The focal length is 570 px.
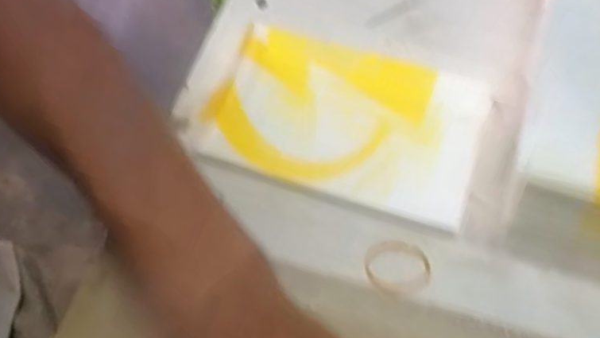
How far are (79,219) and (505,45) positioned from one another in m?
0.93

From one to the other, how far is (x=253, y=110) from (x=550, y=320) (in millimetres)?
226

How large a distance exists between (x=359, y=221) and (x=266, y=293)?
11.0 cm

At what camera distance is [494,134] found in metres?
0.38

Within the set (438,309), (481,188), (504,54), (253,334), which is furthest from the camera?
(504,54)

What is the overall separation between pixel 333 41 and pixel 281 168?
112mm

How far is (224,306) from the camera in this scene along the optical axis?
24.4cm

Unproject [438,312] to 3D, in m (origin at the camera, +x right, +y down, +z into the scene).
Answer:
(0.079, 0.082, 0.324)

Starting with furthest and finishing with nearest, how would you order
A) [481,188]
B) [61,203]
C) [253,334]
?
[61,203] > [481,188] > [253,334]

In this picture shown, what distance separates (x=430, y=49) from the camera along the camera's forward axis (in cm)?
42.1

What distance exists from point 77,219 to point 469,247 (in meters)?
0.95

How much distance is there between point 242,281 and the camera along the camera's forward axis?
255 mm

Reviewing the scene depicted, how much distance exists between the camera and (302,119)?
38.6 centimetres

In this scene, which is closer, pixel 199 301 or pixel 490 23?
pixel 199 301

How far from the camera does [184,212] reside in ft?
0.89

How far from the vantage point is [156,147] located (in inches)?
11.31

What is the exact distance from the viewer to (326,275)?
0.33 metres

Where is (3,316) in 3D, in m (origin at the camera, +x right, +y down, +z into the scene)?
(-0.210, 0.104, 0.402)

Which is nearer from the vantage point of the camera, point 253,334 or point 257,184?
point 253,334

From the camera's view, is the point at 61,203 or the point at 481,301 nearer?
the point at 481,301

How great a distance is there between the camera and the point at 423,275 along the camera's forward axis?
0.34 metres

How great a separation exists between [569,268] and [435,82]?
14.8 cm

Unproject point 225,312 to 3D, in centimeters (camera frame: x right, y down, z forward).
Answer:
(-3.2, 6.1, 24.3)
